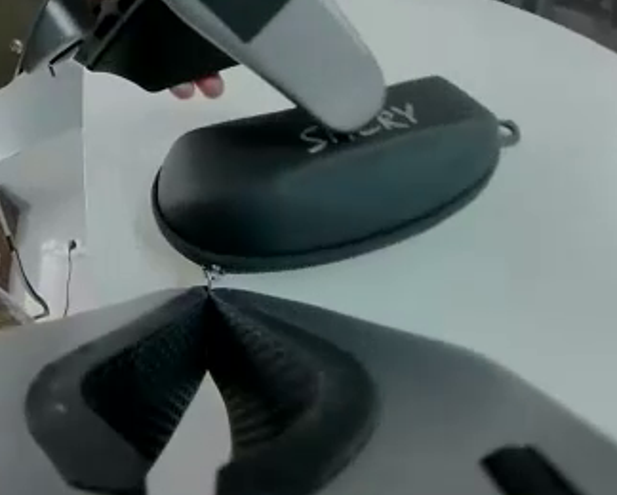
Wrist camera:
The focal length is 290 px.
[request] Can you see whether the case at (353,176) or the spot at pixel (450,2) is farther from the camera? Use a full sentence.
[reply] Of the two, the case at (353,176) and the spot at pixel (450,2), the farther is the spot at pixel (450,2).
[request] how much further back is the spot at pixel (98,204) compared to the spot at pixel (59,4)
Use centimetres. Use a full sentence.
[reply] Depth-wise, the spot at pixel (98,204) exceeds the spot at pixel (59,4) by 9.3 centimetres.
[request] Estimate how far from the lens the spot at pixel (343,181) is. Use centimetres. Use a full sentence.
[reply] The distance between the lens and the spot at pixel (343,181) is 12.1 centimetres.
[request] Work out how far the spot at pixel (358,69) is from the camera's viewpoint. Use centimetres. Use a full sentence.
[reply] The estimated depth of the spot at pixel (358,69) from the camera is 9.4 centimetres.
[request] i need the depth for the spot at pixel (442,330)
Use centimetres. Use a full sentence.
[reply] The distance from the camera to the spot at pixel (442,330) is 13.1 centimetres.
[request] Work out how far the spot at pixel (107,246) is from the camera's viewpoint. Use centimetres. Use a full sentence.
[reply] From the lens, the spot at pixel (107,246) is about 13.4 centimetres away.
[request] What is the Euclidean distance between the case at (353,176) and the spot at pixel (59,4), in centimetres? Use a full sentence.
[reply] A straight line from the case at (353,176) to the spot at pixel (59,4) would be 14.1 centimetres long.
